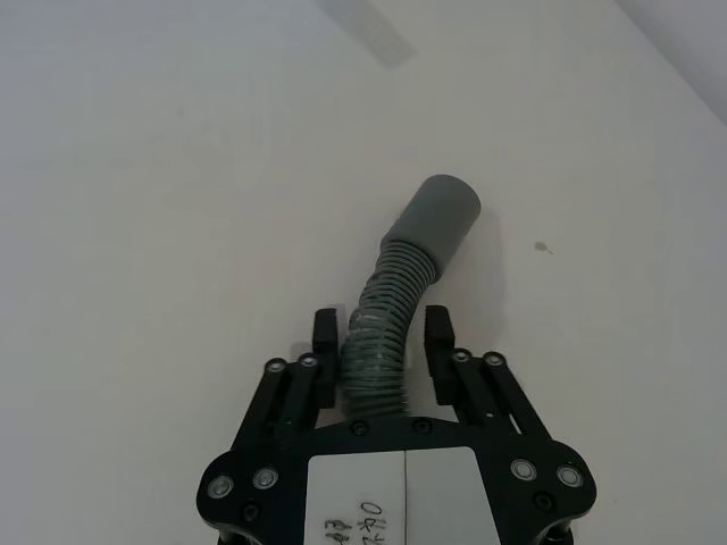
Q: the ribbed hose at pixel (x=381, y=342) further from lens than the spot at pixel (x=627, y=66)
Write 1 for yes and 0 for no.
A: 0
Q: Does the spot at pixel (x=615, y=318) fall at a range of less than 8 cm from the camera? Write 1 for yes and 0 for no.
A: 0
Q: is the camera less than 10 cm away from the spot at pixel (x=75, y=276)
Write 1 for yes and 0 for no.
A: 0
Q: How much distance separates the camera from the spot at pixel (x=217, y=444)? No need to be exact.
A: 16 cm
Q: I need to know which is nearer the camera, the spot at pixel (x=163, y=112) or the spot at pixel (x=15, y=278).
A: The spot at pixel (x=15, y=278)
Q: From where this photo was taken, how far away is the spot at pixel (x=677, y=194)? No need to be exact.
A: 22 cm
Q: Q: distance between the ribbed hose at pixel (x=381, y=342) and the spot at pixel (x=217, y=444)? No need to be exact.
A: 7 cm
